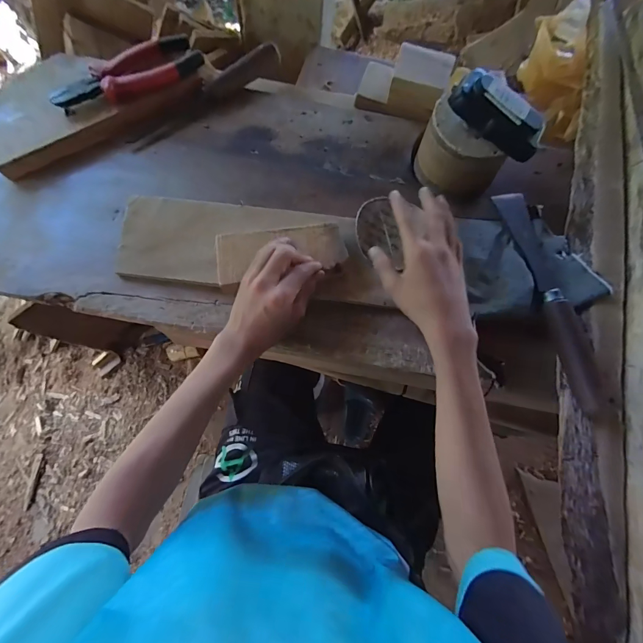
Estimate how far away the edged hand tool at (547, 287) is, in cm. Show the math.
Edges: (509, 194), (600, 415)
True span across the line of sight: about 26.1 cm
Span in the image = sqrt((600 - 509)^2 + (415 - 194)^2) = 239 px
Focal length: about 340 px
Depth = focal length * true span / span in the image = 340 * 26.1 / 239 = 37.1 cm
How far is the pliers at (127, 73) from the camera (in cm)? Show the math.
Edges: (53, 105), (200, 51)
True span across the line of sight: about 19.9 cm
Span in the image = sqrt((200 - 53)^2 + (105 - 51)^2) = 157 px
Depth = focal length * true span / span in the image = 340 * 19.9 / 157 = 43.1 cm
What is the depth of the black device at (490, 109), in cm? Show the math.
Edges: (460, 80), (536, 150)
True span across the line of sight: about 11.1 cm
Span in the image = sqrt((536 - 460)^2 + (150 - 80)^2) = 103 px
Depth = focal length * true span / span in the image = 340 * 11.1 / 103 = 36.6 cm
